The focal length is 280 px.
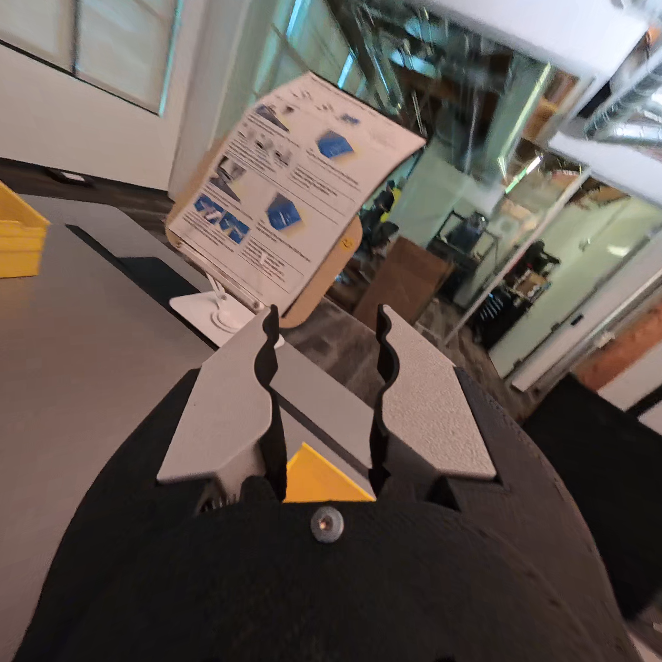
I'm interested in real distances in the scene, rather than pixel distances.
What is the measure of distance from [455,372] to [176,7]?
12.951 feet

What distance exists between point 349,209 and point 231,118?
140.19 inches

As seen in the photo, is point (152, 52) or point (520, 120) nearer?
point (152, 52)

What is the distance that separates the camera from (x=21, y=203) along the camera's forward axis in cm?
43.6

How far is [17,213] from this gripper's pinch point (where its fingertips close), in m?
0.608

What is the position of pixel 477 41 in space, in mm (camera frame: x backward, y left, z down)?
(-2629, -1385, -2737)

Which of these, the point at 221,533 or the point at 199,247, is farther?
the point at 199,247

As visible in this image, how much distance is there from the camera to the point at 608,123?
2.244 meters

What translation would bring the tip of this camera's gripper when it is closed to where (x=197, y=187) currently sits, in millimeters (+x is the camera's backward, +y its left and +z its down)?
(-367, 248, -255)

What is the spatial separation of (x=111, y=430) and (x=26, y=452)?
0.234ft

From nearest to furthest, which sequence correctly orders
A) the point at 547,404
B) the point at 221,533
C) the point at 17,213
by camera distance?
the point at 221,533, the point at 17,213, the point at 547,404

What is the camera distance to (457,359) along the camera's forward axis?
361.8 cm

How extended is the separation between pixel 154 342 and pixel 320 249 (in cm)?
32.8

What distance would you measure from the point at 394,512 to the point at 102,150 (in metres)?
3.670

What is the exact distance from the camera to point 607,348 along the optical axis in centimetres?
218.8

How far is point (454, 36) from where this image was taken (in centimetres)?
273.3

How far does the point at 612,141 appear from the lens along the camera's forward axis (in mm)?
2424

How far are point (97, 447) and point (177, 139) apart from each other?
147.79 inches

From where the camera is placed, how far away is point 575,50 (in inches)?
72.17

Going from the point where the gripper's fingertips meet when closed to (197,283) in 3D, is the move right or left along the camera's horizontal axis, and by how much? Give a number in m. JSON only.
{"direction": "left", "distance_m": 0.332}

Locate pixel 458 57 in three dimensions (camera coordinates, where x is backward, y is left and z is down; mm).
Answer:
(-3231, -1478, -3183)

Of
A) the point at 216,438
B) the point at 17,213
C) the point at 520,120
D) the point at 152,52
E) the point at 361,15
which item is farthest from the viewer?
the point at 520,120

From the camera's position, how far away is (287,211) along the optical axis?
47.9cm

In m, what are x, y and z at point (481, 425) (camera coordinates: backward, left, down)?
(-0.072, -0.039, 0.024)

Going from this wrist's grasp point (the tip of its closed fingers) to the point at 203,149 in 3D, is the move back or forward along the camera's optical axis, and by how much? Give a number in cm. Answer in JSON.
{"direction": "forward", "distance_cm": 279.1}

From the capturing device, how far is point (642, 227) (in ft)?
10.132

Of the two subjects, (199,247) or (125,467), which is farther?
(199,247)
